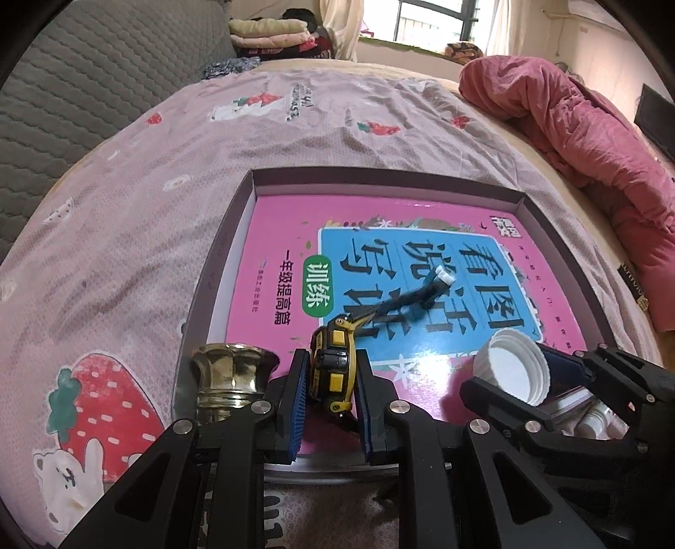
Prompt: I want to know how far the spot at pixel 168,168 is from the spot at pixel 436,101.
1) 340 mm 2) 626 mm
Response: 2)

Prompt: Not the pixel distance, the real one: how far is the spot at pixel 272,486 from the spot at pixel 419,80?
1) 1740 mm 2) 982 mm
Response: 2)

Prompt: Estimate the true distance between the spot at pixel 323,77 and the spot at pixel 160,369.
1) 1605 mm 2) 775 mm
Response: 2)

